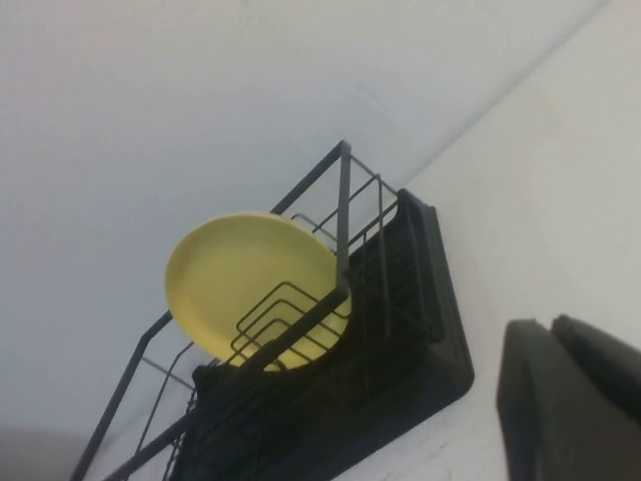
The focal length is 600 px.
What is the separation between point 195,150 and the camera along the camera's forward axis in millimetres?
785

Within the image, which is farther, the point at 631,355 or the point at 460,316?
the point at 460,316

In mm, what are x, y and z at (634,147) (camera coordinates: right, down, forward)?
(259, -80, 491)

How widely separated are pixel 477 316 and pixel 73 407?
73.8 cm

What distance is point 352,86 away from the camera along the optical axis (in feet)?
2.483

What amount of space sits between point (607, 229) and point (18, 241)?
73.1cm

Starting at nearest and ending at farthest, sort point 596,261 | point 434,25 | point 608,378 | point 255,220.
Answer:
point 608,378 → point 596,261 → point 255,220 → point 434,25

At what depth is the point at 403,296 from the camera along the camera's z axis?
54.0 centimetres

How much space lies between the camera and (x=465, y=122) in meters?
0.781

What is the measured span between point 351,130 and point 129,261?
0.359 metres

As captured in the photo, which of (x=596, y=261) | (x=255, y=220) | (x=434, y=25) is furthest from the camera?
(x=434, y=25)

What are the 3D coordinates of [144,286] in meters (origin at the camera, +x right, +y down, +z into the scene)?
(-0.242, 0.056, 0.875)

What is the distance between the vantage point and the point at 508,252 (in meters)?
0.536

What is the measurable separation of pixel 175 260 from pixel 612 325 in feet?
1.295

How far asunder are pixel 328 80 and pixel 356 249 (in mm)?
214

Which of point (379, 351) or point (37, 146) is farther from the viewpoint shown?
point (37, 146)

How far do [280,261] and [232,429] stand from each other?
190 millimetres

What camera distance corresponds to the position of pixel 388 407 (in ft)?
1.553

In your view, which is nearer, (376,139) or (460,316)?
(460,316)

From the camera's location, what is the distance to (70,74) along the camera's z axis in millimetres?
739

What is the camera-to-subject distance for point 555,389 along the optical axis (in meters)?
0.086

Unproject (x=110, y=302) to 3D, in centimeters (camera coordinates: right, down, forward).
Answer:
(-29.4, 8.0, 88.7)

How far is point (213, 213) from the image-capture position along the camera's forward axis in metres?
0.826
